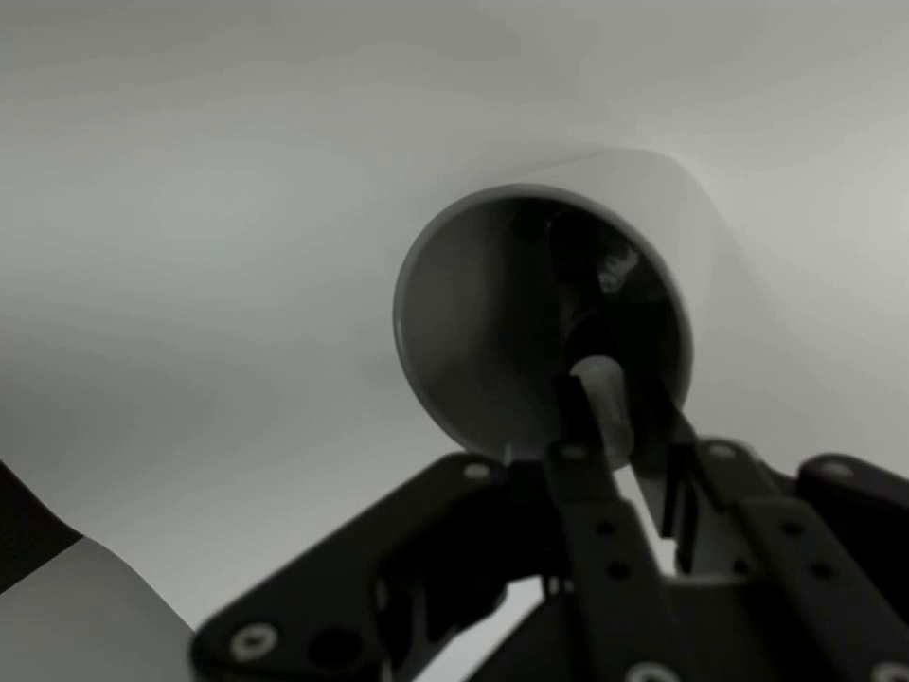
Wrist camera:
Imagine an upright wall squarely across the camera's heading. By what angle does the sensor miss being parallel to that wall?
~55°
